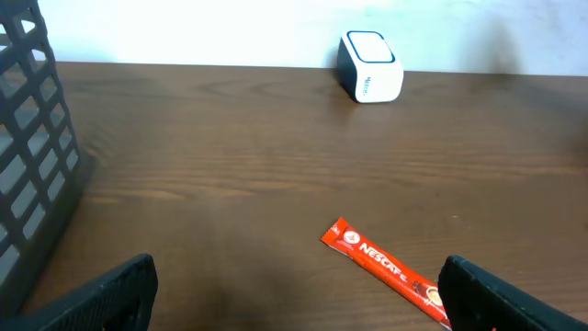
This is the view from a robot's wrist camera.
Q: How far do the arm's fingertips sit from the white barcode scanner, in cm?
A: 44.7
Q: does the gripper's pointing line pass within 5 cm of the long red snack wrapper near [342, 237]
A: Nope.
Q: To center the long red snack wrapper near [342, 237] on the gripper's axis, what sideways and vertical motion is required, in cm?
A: 4.4 right, 11.4 down
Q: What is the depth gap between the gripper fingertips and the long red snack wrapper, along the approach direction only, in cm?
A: 15.4
